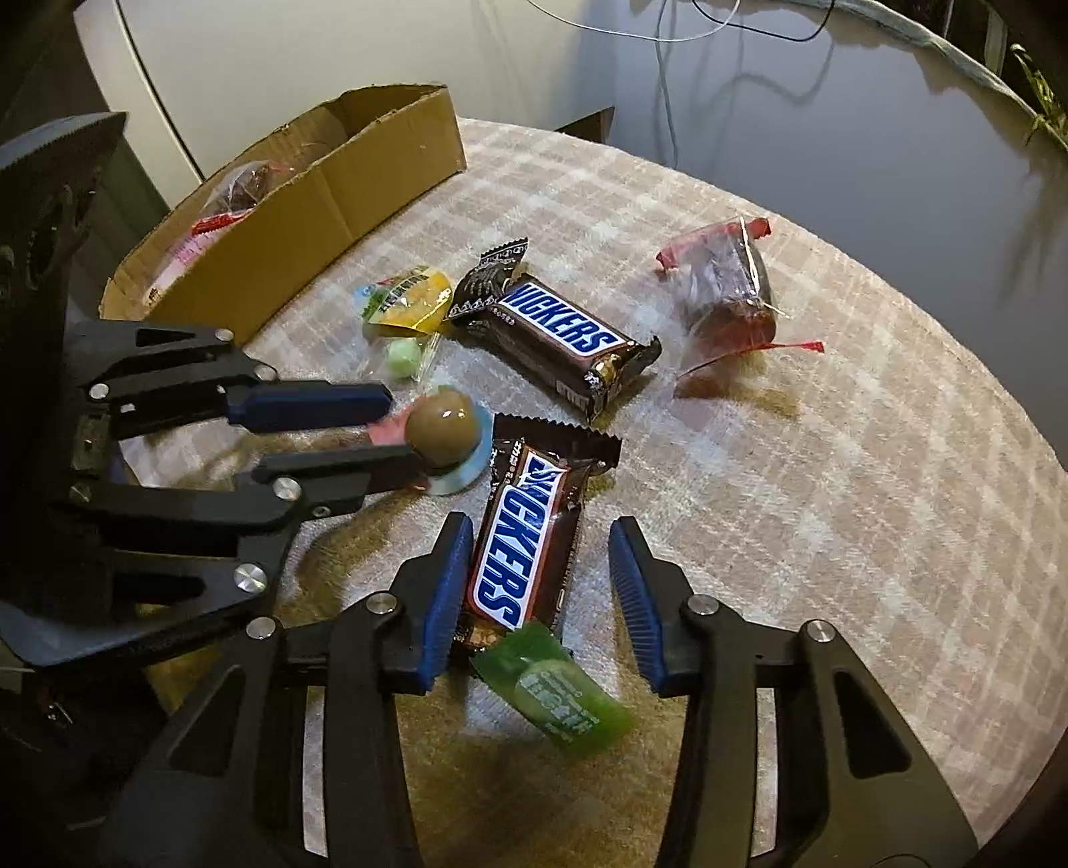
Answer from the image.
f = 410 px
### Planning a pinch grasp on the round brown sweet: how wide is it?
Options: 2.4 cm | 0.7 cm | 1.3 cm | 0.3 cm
2.4 cm

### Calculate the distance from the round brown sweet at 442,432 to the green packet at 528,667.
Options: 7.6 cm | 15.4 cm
7.6 cm

